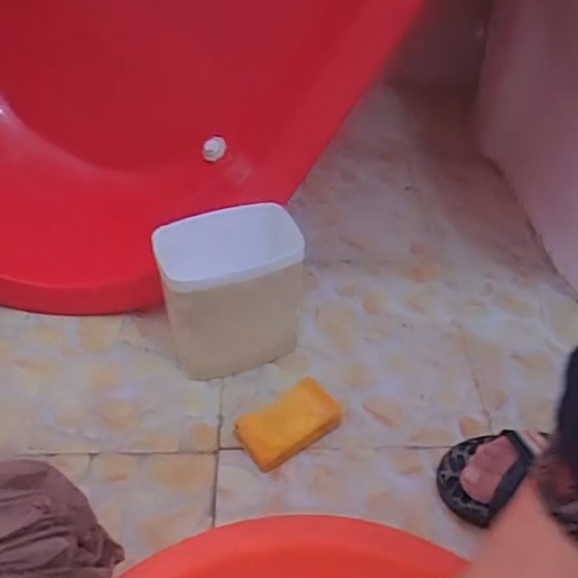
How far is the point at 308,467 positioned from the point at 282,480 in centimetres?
3.5

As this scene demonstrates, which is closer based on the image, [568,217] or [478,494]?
[478,494]

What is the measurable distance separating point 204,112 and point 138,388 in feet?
1.223

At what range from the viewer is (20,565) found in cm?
37.6

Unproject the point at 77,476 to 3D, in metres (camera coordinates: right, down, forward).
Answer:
(-0.212, 0.188, 0.594)

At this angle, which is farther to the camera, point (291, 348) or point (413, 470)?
point (291, 348)

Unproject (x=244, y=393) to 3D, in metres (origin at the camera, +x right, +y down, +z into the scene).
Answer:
(-0.051, 0.118, 0.668)

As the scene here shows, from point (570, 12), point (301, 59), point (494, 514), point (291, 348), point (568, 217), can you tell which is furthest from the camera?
point (568, 217)

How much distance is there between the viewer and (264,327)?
25.60 inches

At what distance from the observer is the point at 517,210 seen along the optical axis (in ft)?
3.196

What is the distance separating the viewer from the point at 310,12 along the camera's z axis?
0.475 meters

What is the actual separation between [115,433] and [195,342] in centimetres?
12.9

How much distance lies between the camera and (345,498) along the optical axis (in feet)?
1.935

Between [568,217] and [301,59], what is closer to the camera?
[301,59]

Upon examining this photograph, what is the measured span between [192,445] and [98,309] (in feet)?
0.780

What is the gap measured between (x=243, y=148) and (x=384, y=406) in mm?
446

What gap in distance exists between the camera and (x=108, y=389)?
0.667 meters

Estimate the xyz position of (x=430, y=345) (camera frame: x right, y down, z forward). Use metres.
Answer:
(0.175, 0.069, 0.728)

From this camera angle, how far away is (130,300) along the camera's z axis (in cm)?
73.8

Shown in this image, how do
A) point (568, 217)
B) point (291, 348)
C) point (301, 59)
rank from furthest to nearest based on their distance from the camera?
point (568, 217) → point (291, 348) → point (301, 59)

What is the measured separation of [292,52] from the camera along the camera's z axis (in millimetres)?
596

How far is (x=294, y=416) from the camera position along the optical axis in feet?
2.040

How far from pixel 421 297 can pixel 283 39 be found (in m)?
0.379
